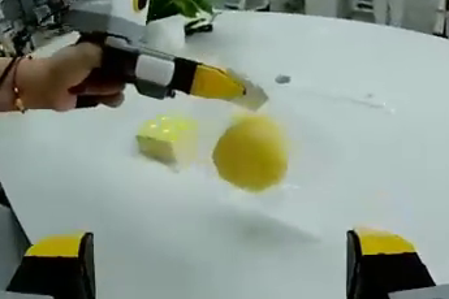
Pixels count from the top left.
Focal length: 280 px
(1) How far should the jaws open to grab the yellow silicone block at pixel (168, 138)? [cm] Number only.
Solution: 10.7
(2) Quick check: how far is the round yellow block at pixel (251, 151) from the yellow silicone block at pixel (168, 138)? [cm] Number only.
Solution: 20.6
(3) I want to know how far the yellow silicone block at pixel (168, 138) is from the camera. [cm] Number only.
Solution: 44.6
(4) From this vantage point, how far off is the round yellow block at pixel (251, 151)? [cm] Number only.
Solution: 27.7
